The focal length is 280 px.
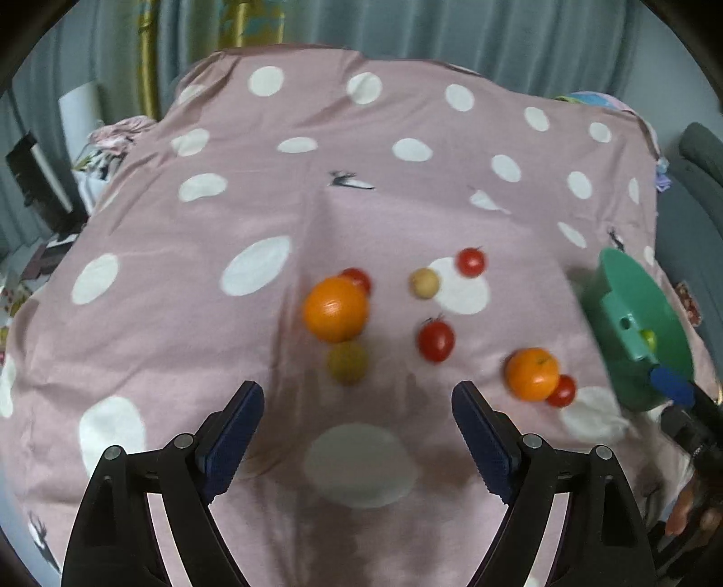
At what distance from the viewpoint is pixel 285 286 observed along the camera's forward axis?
0.193 meters

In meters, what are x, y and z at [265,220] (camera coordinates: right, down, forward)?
(-0.094, -0.088, 0.260)

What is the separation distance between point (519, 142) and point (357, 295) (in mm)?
560

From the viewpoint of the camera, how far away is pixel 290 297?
19.1cm

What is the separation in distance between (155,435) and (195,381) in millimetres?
51

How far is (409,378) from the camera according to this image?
0.194 m

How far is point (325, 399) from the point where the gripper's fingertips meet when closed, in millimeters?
56

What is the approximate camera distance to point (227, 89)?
1.207ft

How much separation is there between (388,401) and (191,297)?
0.178 meters

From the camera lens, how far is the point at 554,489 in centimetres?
4.7

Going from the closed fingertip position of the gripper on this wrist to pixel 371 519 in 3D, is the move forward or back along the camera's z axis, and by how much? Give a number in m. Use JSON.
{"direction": "back", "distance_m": 0.020}

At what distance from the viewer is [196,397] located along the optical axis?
14.9cm

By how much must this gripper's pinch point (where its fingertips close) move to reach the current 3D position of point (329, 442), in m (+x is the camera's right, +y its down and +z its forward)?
(-0.018, 0.047, 0.025)

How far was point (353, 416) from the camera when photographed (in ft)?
0.565

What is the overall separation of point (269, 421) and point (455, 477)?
110 millimetres

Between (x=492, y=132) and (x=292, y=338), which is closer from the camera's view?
(x=292, y=338)

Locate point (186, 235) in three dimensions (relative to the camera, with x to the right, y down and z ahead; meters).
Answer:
(-0.185, -0.078, 0.249)

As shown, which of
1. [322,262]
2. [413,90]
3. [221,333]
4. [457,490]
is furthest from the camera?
[413,90]

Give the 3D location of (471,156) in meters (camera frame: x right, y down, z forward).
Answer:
(0.217, -0.292, 0.448)

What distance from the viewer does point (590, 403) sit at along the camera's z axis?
0.549 feet

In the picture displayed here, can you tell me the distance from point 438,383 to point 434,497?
91mm

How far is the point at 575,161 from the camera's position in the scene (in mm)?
431

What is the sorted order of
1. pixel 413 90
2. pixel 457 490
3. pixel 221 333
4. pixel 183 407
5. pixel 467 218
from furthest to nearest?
pixel 413 90, pixel 467 218, pixel 221 333, pixel 183 407, pixel 457 490

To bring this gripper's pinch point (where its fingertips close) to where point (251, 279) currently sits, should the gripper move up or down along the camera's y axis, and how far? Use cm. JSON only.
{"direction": "up", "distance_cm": 5.7}

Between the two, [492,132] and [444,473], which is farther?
[492,132]

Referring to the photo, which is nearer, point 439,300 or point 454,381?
point 454,381

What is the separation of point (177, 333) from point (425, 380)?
0.633 ft
